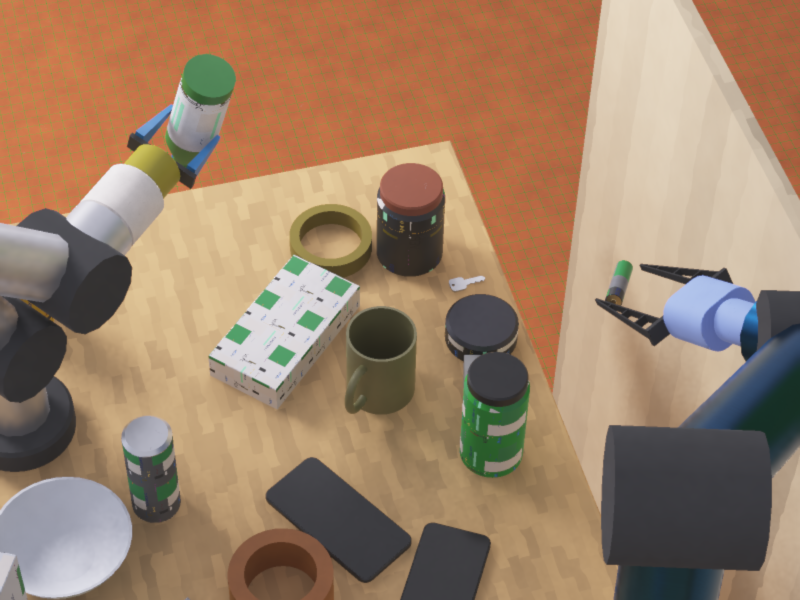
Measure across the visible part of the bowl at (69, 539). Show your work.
True size ~ 13.4 cm
Endpoints: (34, 484), (99, 585)
Size in pixels = sqrt((99 - 34)**2 + (585 - 484)**2) = 120 px
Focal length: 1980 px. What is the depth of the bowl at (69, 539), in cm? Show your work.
Distance = focal length * true size / size in pixels = 1980 * 13.4 / 120 = 221.1 cm
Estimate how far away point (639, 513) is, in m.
1.445
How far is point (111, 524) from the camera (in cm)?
211.7
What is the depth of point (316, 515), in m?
2.142
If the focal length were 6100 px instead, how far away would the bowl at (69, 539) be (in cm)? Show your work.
Distance = focal length * true size / size in pixels = 6100 * 13.4 / 120 = 681.2 cm
